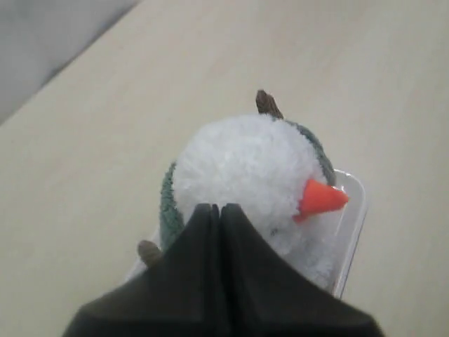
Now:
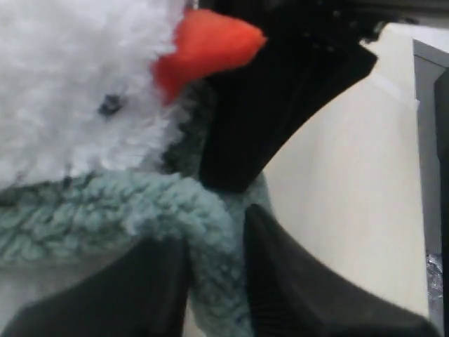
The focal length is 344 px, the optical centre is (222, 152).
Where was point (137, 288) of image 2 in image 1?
on the gripper
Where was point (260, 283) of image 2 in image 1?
on the gripper
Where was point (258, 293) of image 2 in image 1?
on the gripper
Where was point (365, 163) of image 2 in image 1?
out of view
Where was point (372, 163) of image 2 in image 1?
out of view
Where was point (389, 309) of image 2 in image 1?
on the gripper
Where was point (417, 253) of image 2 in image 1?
out of view
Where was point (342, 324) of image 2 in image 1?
on the gripper
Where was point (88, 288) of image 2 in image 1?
on the gripper
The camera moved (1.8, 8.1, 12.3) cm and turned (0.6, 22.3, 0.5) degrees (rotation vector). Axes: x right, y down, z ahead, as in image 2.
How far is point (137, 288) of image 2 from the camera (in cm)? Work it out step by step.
Same point in image 1: it moves with the camera, so can't triangulate
Depth ≈ 6.5 cm
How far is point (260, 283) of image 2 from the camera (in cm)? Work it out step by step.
Same point in image 1: it moves with the camera, so can't triangulate
Depth ≈ 9.5 cm
